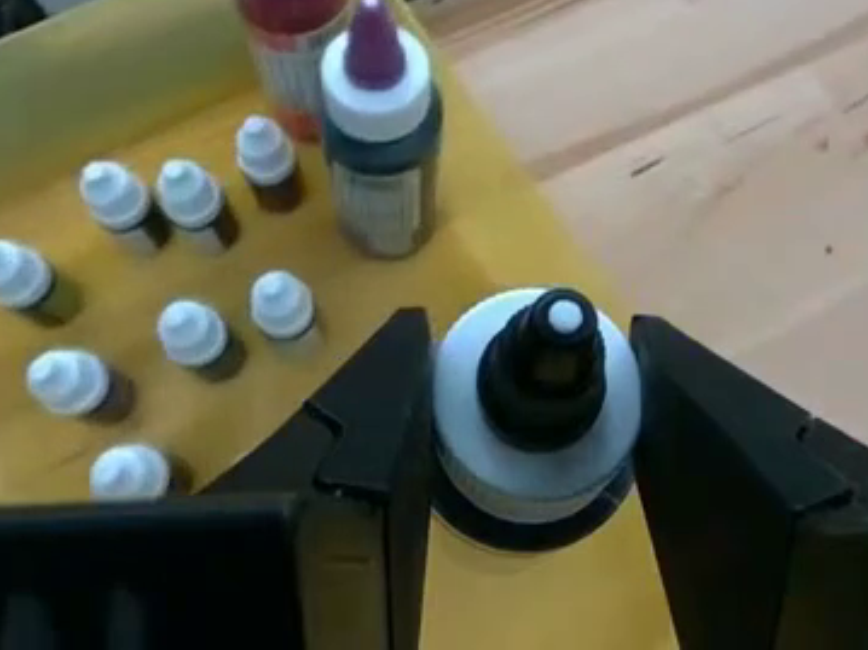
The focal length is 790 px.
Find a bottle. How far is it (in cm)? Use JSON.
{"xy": [383, 131], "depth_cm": 19.7}
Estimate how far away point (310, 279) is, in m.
0.27
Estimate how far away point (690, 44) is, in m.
0.32
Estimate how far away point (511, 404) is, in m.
0.09
